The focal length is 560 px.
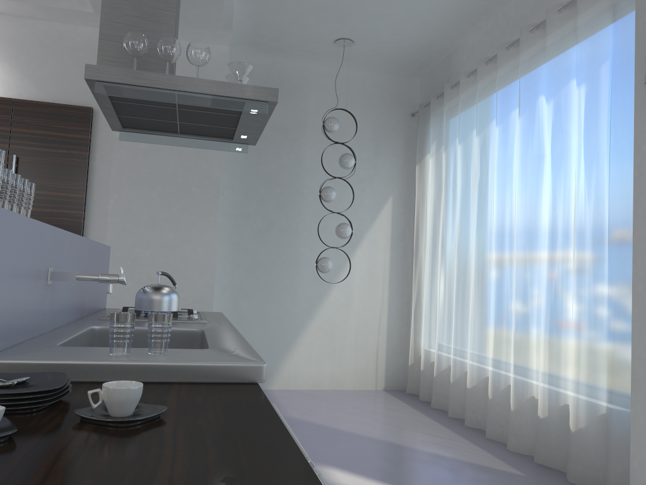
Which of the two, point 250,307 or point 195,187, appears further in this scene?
point 250,307

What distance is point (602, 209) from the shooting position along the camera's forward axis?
3353 mm

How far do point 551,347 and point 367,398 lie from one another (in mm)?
2369

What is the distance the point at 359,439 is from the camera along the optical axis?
413 centimetres

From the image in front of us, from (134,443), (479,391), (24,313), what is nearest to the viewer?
(134,443)

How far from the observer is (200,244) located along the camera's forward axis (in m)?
4.88

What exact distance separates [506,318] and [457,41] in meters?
2.74

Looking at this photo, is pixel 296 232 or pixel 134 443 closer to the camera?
pixel 134 443

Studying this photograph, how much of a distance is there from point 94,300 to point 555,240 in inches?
114

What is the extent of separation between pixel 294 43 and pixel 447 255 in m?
2.59

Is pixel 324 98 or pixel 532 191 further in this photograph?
pixel 324 98

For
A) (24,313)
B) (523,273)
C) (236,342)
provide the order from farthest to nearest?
(523,273)
(236,342)
(24,313)

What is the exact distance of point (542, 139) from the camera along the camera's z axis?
3.99 m

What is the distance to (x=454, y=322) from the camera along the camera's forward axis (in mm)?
4953

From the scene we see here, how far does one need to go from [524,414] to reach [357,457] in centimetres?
123

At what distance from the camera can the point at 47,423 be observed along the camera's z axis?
1056 mm

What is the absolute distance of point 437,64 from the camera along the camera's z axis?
5.94 m

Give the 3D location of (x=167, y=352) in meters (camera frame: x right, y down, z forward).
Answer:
(-0.47, 0.33, 1.68)

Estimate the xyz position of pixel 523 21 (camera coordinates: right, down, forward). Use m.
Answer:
(1.58, -1.74, 4.39)

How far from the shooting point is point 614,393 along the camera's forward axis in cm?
307

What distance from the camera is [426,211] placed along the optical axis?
5.85 metres

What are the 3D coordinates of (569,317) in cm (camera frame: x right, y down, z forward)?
(158, 48, 358)

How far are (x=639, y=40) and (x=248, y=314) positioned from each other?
4149 mm
